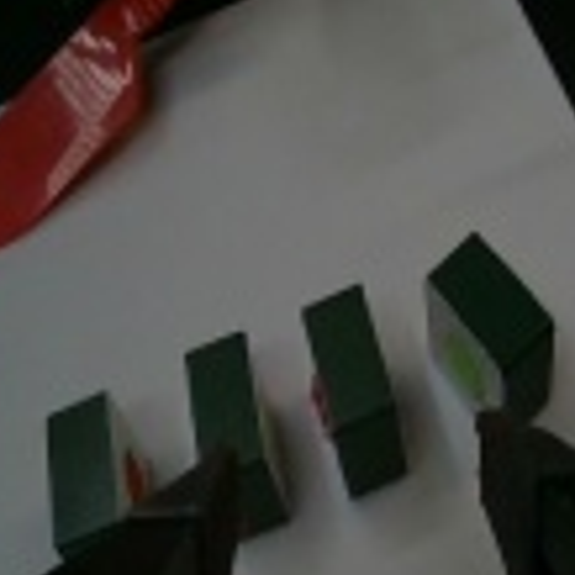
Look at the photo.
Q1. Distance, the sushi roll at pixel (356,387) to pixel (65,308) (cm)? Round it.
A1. Close to 14 centimeters.

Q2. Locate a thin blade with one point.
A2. I don't see any thin blade in this image.

